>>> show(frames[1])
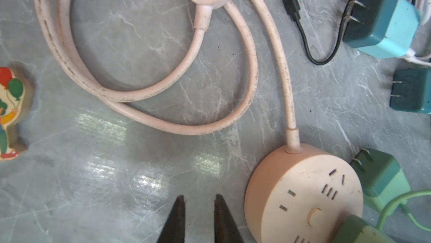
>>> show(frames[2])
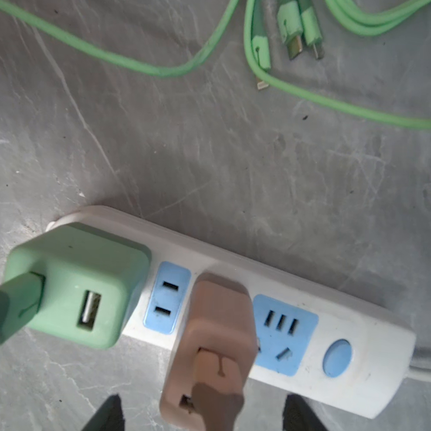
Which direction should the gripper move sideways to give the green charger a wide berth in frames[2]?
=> right
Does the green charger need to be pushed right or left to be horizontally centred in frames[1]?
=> left
